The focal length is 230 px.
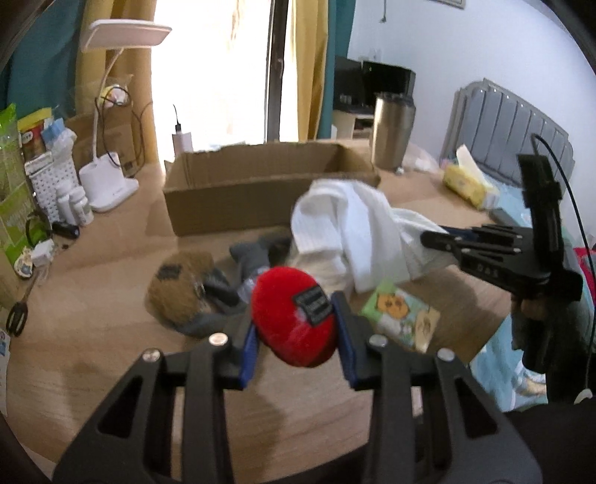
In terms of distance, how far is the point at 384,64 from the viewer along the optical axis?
4.498 ft

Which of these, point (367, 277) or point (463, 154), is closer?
point (367, 277)

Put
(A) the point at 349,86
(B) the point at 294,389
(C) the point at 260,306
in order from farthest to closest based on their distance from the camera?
1. (A) the point at 349,86
2. (B) the point at 294,389
3. (C) the point at 260,306

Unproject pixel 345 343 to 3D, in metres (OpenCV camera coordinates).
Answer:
(0.019, 0.039, 0.080)

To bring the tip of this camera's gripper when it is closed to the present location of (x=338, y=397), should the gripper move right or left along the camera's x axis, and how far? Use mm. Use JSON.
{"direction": "right", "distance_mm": 30}

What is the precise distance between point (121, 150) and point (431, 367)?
0.579 m

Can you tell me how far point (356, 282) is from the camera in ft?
0.617

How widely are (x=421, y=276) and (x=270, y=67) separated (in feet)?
4.279

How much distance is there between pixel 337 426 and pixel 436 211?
35.5cm

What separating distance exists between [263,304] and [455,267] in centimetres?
26.2

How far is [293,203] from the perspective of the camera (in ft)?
0.854

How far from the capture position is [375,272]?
20.0 centimetres

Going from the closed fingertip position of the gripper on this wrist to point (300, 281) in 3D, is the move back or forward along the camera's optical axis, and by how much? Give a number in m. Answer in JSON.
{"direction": "back", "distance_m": 0.029}

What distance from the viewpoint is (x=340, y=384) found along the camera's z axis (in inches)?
5.58

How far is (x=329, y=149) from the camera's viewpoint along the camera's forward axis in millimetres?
354

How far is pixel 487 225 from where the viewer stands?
0.191 metres

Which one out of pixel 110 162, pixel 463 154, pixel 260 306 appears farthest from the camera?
pixel 463 154

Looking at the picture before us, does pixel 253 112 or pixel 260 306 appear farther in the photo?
pixel 253 112

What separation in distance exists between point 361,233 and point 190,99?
1.599 metres

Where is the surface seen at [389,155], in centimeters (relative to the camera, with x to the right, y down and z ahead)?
(19.7, -18.1, 43.1)

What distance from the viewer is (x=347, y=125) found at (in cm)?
122.6

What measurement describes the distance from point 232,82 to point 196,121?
0.368m

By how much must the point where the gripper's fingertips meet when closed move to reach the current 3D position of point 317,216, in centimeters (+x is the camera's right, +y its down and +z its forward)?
(1.9, -5.5, 6.5)

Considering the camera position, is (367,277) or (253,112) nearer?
(367,277)

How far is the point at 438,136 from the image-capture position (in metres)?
1.690

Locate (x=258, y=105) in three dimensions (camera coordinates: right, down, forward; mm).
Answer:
(-244, -872, 1278)

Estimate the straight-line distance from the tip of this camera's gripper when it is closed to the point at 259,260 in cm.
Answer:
7.3
